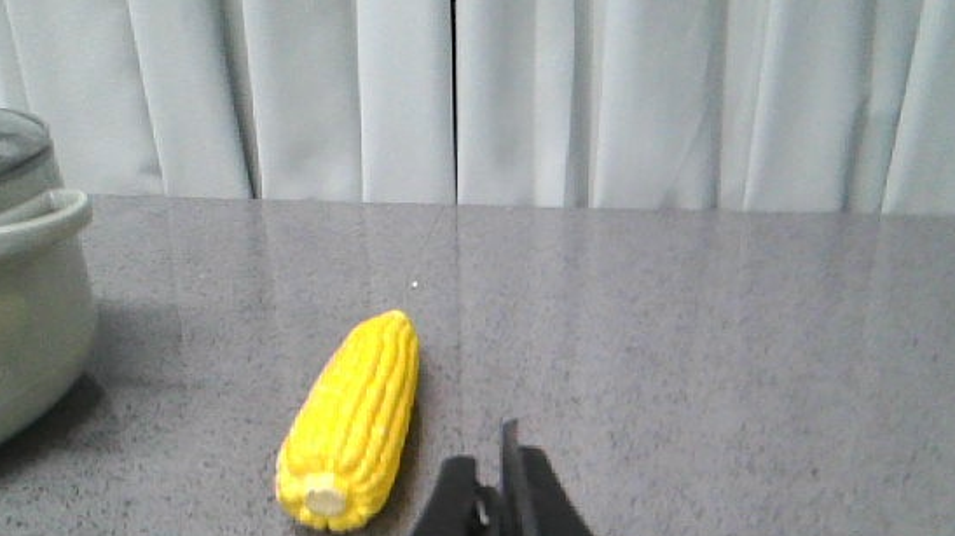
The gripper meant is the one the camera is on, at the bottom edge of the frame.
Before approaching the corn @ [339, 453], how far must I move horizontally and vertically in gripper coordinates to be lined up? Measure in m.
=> Left by 0.063 m, then down by 0.120 m
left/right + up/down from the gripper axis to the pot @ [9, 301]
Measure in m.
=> Left by 0.222 m, then down by 0.076 m
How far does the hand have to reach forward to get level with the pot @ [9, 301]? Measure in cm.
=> 27.2 cm
